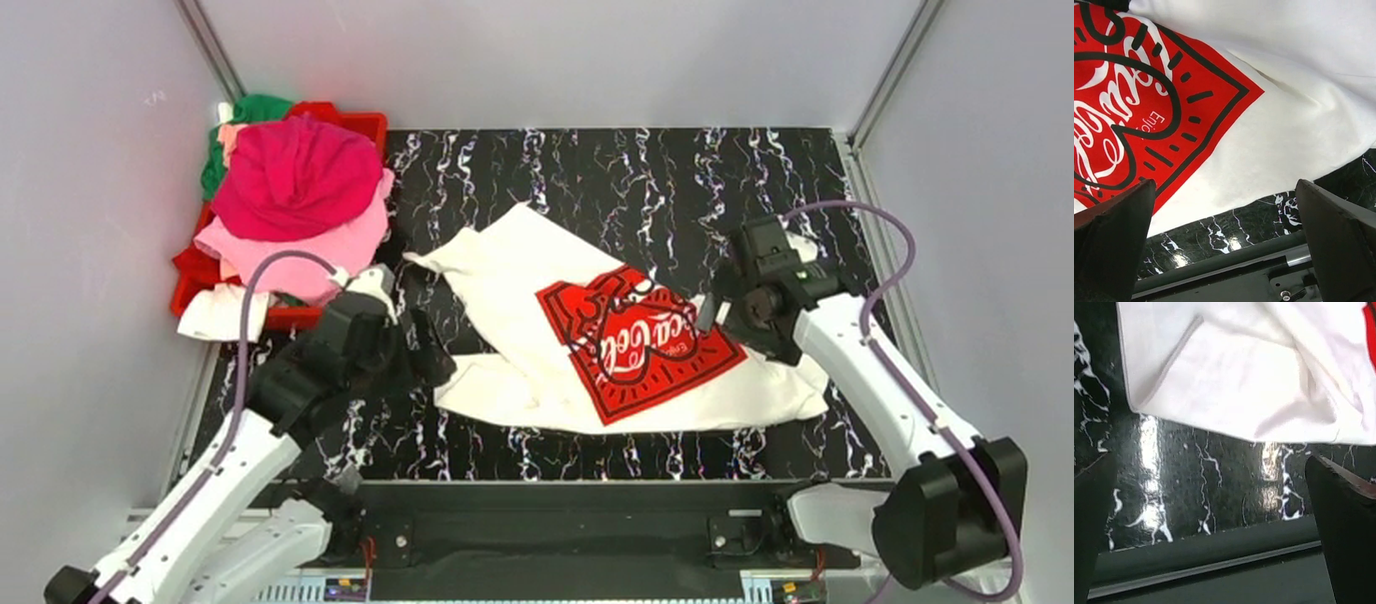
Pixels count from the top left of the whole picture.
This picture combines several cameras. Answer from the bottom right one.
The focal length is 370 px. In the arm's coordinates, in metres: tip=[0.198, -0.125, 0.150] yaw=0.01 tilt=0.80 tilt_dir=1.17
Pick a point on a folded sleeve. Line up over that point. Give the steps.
Folded sleeve: at (1224, 367)
Going straight down, the gripper lands at: (1142, 416)
Offset right in the picture ≈ 0.066 m
Offset up in the picture ≈ 0.036 m
Picture right, in the arm's axes = (cos(yaw), sin(yaw)) = (cos(0.01), sin(0.01)) = (1.000, 0.010)
Picture up, in the arm's axes = (-sin(yaw), cos(yaw)) = (-0.010, 1.000)
Move = offset right * picture right + offset up * picture up = 0.066 * (1.000, 0.010) + 0.036 * (-0.010, 1.000) = (0.066, 0.037) m
Goal = tip + move = (0.198, -0.125) + (0.066, 0.037) = (0.264, -0.088) m
Length of the move = sqrt(0.066^2 + 0.037^2) = 0.076 m
Lined up to begin with (within 0.02 m)? 0.076 >= 0.02, so no
